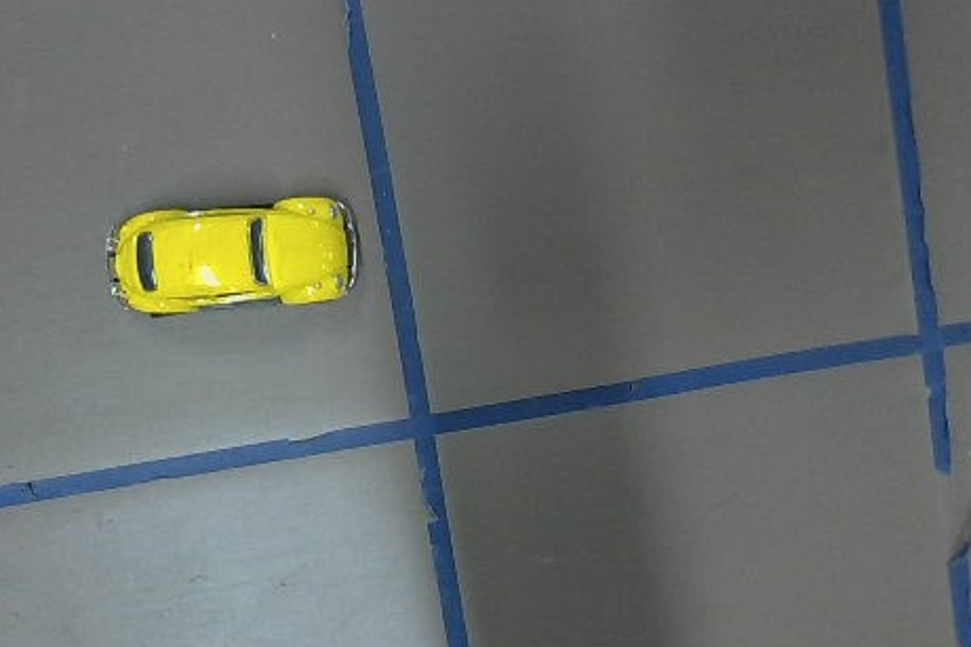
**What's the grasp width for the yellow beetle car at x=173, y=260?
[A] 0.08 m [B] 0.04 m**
B

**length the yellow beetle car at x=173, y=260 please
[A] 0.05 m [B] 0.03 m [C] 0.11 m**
C

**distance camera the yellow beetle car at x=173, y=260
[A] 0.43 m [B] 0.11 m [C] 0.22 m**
A

